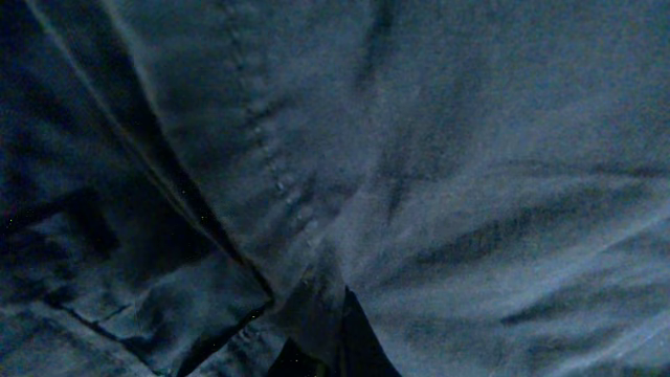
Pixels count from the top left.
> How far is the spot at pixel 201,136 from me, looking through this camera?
9.8 centimetres
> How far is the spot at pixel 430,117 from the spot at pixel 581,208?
9.0 centimetres
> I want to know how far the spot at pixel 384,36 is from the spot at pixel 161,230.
9.1 centimetres
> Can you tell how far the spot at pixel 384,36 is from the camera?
10.7 centimetres
